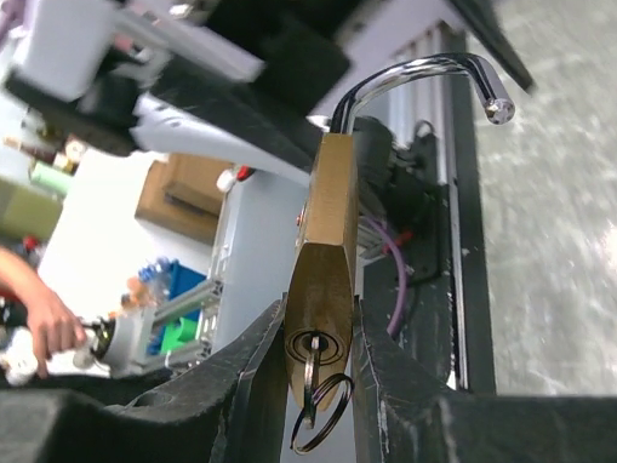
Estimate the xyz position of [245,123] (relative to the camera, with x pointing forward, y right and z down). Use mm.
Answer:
(221, -28, -49)

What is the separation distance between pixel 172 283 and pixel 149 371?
1.20 metres

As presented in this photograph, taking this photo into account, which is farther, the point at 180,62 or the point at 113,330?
the point at 113,330

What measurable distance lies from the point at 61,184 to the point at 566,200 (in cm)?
244.7

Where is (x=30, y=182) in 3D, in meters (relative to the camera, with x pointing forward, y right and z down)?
(2.338, -1.315, -0.231)

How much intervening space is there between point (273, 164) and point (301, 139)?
284mm

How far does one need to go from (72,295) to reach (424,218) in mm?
2101

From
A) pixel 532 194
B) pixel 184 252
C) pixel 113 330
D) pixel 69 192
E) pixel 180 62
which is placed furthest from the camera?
pixel 184 252

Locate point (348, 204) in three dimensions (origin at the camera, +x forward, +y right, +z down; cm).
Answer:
(11.7, 1.0, -0.7)

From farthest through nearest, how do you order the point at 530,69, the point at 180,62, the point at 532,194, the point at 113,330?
the point at 113,330, the point at 530,69, the point at 532,194, the point at 180,62

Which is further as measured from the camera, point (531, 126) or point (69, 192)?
point (69, 192)

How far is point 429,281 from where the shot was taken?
1.663ft

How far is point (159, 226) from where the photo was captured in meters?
2.60

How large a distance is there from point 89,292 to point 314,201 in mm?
2409

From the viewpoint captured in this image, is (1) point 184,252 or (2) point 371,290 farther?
(1) point 184,252

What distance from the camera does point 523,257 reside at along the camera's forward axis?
1.418 feet

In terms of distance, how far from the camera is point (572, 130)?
443mm

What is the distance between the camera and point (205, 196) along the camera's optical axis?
2505 millimetres

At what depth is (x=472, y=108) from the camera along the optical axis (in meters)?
0.57

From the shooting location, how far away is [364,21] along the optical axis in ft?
0.80

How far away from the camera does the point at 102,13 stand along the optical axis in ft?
1.16

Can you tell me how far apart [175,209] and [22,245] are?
0.71 metres

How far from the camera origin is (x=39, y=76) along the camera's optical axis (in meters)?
0.44
